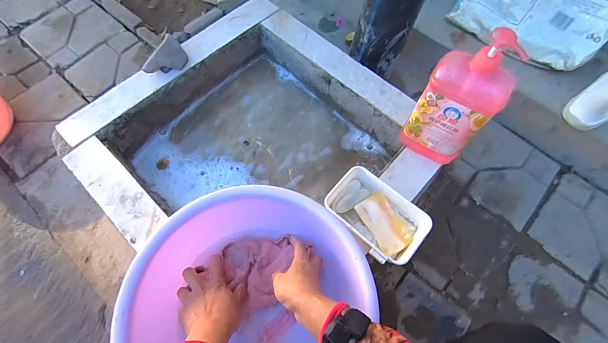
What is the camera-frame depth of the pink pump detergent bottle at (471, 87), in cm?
51.5
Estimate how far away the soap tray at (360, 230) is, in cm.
56.0
